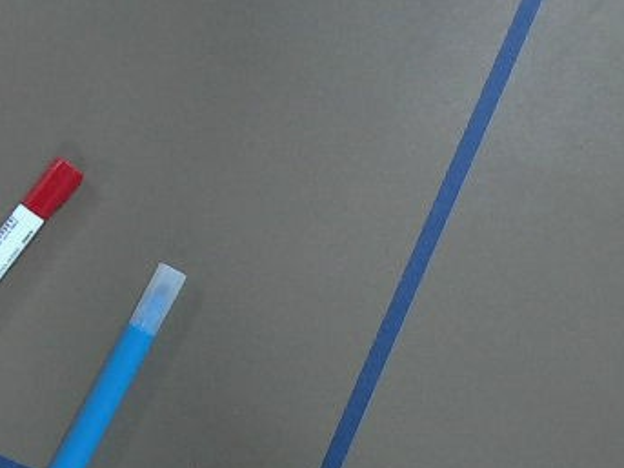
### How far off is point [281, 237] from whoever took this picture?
441 millimetres

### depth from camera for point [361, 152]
448 millimetres

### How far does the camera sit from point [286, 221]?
442 millimetres

